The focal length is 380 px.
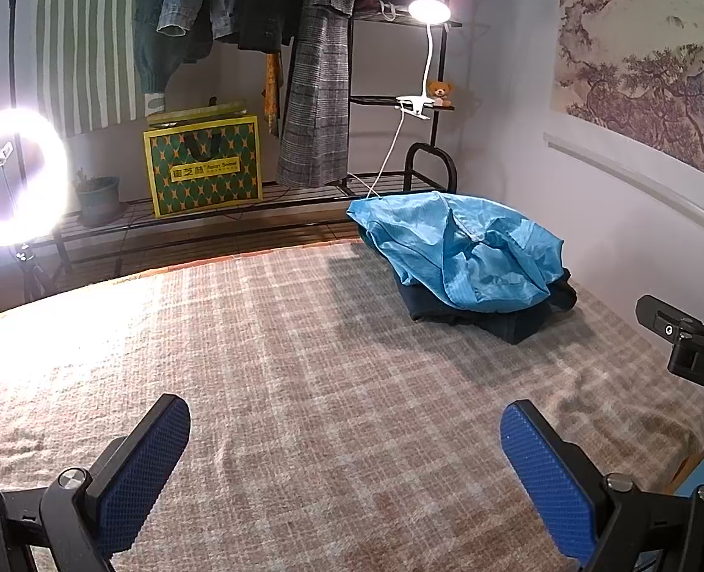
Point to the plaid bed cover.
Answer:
(250, 395)

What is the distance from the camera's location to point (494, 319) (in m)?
0.506

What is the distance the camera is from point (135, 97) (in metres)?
0.850

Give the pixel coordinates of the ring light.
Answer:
(7, 176)

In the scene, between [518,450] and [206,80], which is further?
[206,80]

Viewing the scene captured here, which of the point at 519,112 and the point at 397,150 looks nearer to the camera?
the point at 519,112

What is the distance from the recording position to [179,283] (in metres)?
0.571

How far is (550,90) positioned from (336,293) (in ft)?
3.814

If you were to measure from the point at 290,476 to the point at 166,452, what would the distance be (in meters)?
0.252

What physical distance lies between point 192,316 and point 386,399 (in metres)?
0.297

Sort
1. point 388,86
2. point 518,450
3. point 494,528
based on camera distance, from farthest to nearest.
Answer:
point 388,86
point 494,528
point 518,450

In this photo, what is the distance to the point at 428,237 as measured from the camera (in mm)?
559

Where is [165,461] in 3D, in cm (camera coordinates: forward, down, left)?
(9.1, 5.1, 5.4)

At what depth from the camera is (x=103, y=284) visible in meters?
0.564

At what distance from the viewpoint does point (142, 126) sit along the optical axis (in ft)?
3.166

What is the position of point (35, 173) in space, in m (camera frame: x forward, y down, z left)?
(0.540, -0.237, 0.639)

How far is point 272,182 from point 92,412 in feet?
3.012

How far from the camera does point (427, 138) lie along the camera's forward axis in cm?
166.2

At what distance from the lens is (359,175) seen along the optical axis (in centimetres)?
140.8
